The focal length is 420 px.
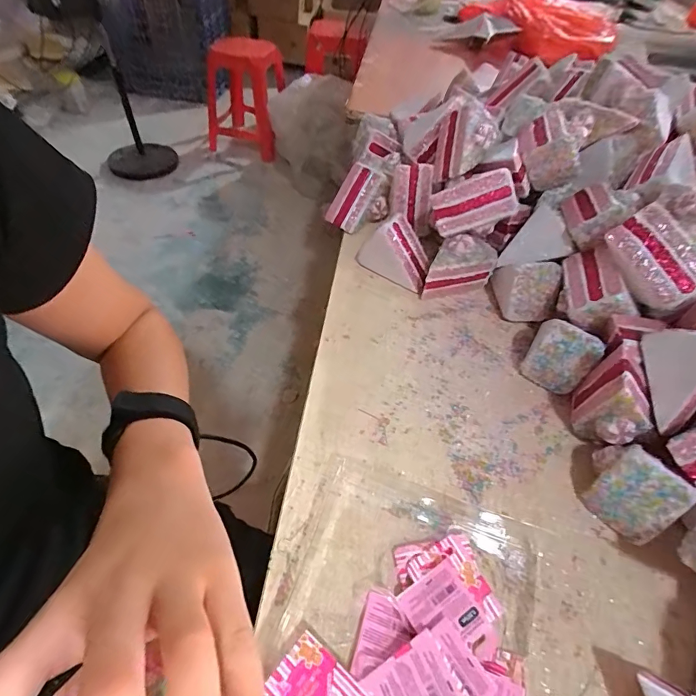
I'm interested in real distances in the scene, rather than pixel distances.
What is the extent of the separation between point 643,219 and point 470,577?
34.1cm

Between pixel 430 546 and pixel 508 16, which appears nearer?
pixel 430 546

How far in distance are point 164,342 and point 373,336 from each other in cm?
20.5

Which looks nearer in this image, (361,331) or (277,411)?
(361,331)

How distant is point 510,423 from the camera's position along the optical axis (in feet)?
1.30

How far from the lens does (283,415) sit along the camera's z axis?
3.771 feet

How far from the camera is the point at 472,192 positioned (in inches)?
17.76

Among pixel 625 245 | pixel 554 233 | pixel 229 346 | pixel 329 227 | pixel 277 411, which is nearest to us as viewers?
pixel 625 245

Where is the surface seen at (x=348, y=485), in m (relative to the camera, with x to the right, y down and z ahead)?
(0.000, 0.114, 0.346)

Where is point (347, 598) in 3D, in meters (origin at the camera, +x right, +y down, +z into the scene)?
(0.000, 0.176, 0.294)

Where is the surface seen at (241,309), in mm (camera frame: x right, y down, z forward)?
(-362, -129, 1424)

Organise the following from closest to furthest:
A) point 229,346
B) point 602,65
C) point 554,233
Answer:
point 554,233 < point 602,65 < point 229,346

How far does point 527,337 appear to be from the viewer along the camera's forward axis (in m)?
0.47

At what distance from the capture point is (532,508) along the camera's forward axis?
34.6 cm

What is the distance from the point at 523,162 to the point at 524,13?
1.19 metres

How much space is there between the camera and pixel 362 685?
0.25m

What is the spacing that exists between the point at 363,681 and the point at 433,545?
9.5 centimetres

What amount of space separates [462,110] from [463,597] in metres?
0.52

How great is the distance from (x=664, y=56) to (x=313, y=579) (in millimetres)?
2109

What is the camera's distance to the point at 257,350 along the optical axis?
131.5cm

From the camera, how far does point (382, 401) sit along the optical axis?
0.40 m

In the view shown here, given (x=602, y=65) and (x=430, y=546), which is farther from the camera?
(x=602, y=65)

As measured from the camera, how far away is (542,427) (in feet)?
1.31
